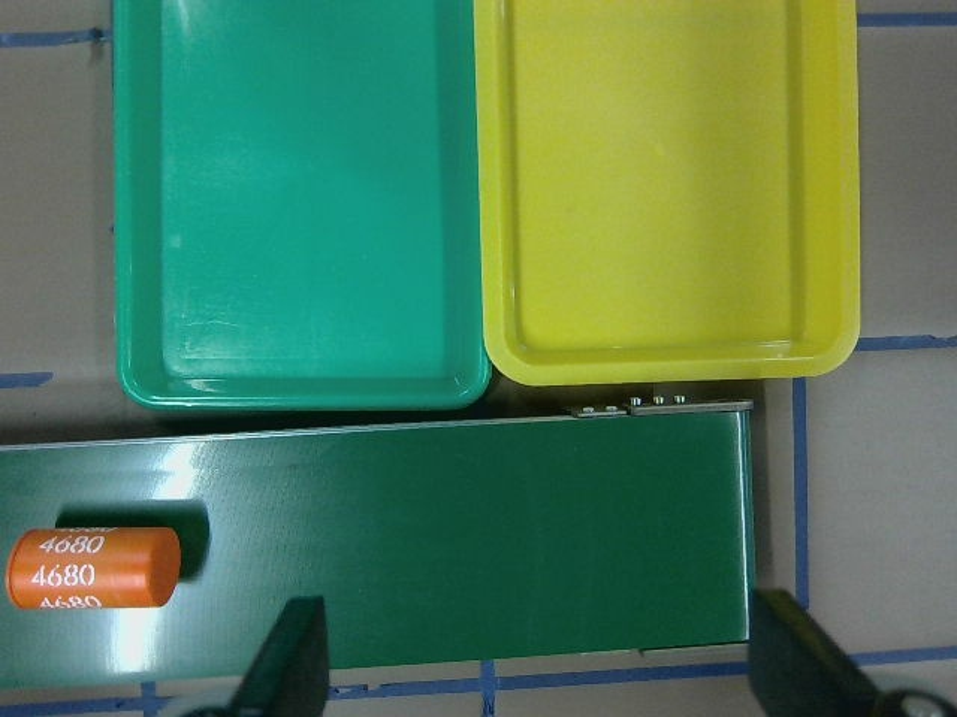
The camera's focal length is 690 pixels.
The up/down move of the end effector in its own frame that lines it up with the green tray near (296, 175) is 15.7 centimeters up.
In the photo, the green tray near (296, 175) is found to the left of the gripper.
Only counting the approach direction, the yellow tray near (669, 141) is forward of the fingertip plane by 36.2 centimeters.
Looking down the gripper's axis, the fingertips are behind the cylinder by 23.4 centimeters.
